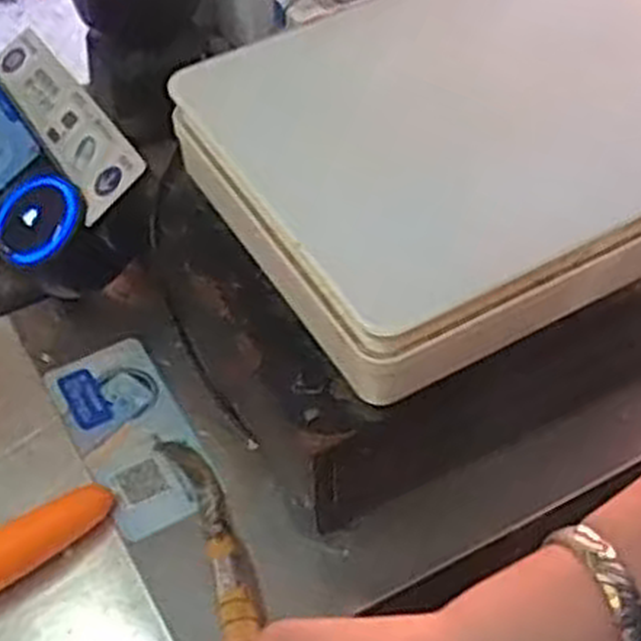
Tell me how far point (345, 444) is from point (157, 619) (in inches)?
6.80

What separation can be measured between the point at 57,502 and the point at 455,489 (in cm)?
27.9

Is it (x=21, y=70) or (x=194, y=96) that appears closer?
(x=194, y=96)

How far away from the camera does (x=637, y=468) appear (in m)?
0.699

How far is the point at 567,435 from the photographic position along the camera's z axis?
70.4 cm

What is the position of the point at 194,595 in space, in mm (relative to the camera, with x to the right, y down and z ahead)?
(-83, 180, 626)

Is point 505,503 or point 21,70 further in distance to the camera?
point 21,70

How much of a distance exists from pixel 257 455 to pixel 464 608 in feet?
1.149

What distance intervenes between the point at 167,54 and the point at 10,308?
0.830ft

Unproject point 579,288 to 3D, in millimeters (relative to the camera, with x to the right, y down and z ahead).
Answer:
(151, -18, 575)

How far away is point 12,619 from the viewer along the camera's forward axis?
646 mm

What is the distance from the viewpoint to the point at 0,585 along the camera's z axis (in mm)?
653

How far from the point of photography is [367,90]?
0.687 meters

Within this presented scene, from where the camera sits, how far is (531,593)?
370 mm

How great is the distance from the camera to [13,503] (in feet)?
2.356

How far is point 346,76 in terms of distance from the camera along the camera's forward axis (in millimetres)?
682

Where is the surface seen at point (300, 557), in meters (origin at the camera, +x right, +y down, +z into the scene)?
(-0.014, 0.161, 0.652)

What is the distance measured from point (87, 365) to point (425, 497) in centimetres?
28.7

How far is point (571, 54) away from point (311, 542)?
37.9 centimetres

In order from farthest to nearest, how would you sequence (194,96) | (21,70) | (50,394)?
1. (21,70)
2. (50,394)
3. (194,96)

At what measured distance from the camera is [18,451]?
733mm

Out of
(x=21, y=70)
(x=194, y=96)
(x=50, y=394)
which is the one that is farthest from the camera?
(x=21, y=70)
